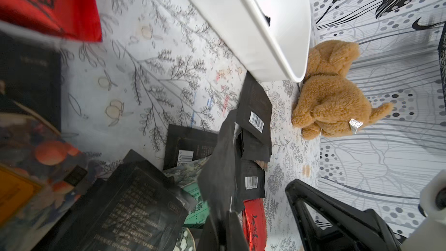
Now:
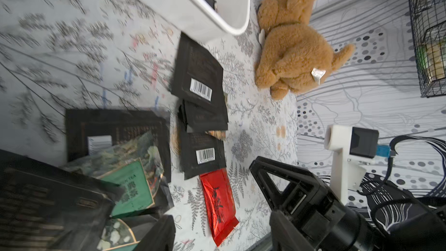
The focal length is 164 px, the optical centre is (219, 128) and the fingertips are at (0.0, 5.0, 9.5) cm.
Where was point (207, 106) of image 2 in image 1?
[259, 137]
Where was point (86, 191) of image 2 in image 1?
[174, 197]
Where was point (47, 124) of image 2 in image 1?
[156, 134]
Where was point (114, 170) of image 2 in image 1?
[192, 182]
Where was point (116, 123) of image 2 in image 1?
[198, 142]
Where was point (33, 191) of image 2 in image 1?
[146, 189]
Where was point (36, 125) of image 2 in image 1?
[151, 134]
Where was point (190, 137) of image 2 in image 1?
[242, 163]
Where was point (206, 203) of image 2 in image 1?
[245, 229]
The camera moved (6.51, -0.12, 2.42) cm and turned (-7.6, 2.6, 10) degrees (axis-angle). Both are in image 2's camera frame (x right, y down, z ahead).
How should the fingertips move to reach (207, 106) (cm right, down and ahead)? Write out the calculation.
Same point in image 1: (259, 137)
Lens distortion: small
With the camera's turn undone = (259, 137) rotated by (7.6, -2.6, -10) degrees = (250, 109)
Parallax in x = 250 - 207 = 43 px
Pixels from centre = 250 - 219 = 31 px
Depth = (focal length × move right - pixels from centre × move ahead) / parallax = (164 × 6.51 - 31 × 2.42) / 43 = (1067.64 - 75.02) / 43 = 992.62 / 43 = 23.1 cm
Right of the camera ≈ -1.7 cm
Down from the camera ≈ -2.9 cm
Offset = (right, down, depth) - fingertips = (-1.7, -2.9, 23.1) - (0.0, 5.0, 9.5) = (-1.7, -7.9, 13.6) cm
Between the fingers? no
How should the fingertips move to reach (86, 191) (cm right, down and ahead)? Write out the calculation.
Same point in image 1: (174, 197)
Lens distortion: small
With the camera's turn undone = (174, 197) rotated by (7.6, -2.6, -10) degrees = (179, 180)
Parallax in x = 179 - 86 = 93 px
Pixels from centre = 179 - 219 = -40 px
Depth = (focal length × move right - pixels from centre × move ahead) / parallax = (164 × 6.51 - (-40) × 2.42) / 93 = (1067.64 - (-96.8)) / 93 = 1164.44 / 93 = 12.5 cm
Right of the camera ≈ -10.1 cm
Down from the camera ≈ 4.5 cm
Offset = (right, down, depth) - fingertips = (-10.1, 4.5, 12.5) - (0.0, 5.0, 9.5) = (-10.1, -0.5, 3.0) cm
Between the fingers? no
